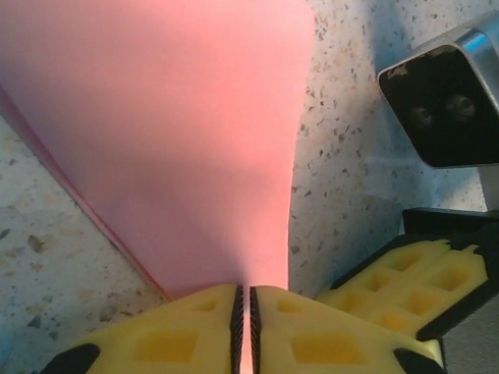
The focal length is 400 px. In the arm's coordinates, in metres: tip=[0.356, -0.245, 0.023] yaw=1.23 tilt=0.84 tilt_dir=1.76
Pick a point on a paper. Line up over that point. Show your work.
Paper: at (141, 46)
Where the gripper would land: (234, 298)
Gap right in the picture ≈ -0.021 m
Gap up in the picture ≈ 0.057 m
Picture right, in the arm's axes = (cos(yaw), sin(yaw)) = (cos(1.23), sin(1.23)) = (0.334, 0.942)
Picture up, in the arm's axes = (-sin(yaw), cos(yaw)) = (-0.942, 0.334)
Move = gap right * picture right + gap up * picture up = -0.021 * (0.334, 0.942) + 0.057 * (-0.942, 0.334) = (-0.061, -0.001) m
Goal = tip + move = (0.356, -0.245) + (-0.061, -0.001) = (0.295, -0.246) m
Distance to move = sqrt((-0.061)^2 + (-0.001)^2) = 0.061 m
Lined up already (within 0.02 m)? 0.061 >= 0.02, so no
